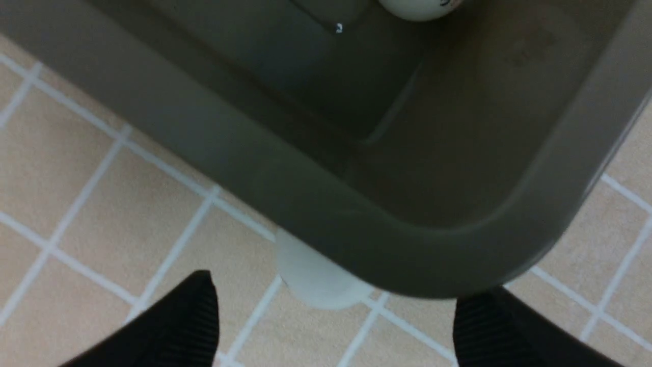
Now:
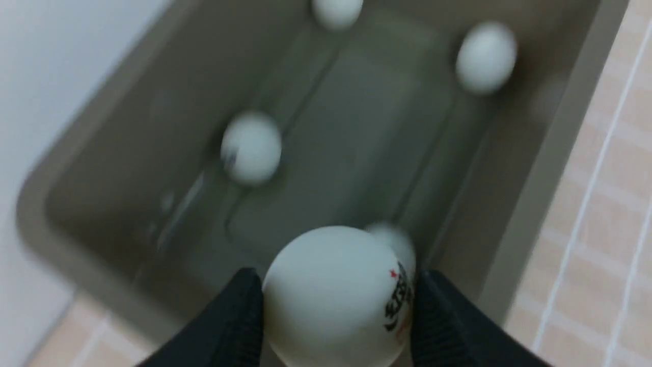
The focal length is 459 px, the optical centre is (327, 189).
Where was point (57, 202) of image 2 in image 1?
out of view
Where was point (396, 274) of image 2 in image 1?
moved
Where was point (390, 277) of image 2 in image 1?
moved
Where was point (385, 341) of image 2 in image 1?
moved
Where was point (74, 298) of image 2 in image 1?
out of view
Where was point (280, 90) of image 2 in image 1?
out of view
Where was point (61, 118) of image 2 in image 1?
out of view
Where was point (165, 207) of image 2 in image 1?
out of view
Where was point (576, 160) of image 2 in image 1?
out of view
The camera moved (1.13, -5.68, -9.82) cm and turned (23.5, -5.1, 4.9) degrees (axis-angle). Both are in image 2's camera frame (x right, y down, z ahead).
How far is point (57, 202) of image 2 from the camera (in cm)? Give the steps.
Match in image 1: out of view, so can't triangulate
Depth by eye ≈ 22.7 cm
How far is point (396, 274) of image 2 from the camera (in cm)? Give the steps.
Match in image 1: it moved, so can't triangulate
Depth by eye ≈ 10.7 cm
